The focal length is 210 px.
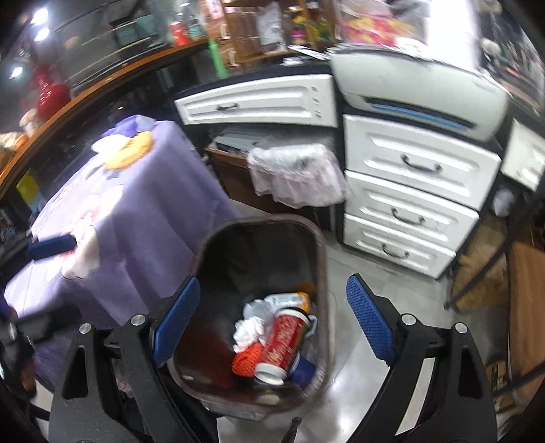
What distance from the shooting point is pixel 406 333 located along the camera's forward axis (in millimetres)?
64

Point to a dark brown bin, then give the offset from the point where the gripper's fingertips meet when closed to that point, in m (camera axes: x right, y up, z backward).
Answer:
[321, 259], offset (0.066, -0.018, -0.154)

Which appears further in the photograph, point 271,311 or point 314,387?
point 271,311

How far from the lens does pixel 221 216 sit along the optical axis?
1.408ft

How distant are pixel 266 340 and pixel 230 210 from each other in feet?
0.973

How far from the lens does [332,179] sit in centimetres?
59.9

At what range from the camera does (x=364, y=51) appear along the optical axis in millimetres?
292

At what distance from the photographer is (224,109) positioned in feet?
2.163

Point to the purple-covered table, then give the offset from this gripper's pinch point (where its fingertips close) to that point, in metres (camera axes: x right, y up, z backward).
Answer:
(136,211), offset (-0.172, 0.047, -0.093)

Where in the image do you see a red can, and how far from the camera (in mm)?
[284,338], 381 mm

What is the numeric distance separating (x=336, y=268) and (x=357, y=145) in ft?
1.706

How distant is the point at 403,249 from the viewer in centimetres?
63.5

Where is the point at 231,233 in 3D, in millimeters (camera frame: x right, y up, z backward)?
(-76, -24, -381)

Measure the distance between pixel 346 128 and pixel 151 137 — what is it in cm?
45.8

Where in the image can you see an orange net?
(245, 361)

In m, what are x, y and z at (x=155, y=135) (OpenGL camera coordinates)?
(-0.242, 0.174, -0.358)

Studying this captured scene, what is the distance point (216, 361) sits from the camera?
1.046 feet

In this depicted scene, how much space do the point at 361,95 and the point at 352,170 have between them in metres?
0.241

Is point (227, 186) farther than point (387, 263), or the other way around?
point (227, 186)

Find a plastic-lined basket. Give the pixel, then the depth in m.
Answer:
(292, 173), 0.673 m

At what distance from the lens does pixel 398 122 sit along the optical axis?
391 millimetres

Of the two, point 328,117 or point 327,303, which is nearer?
point 327,303
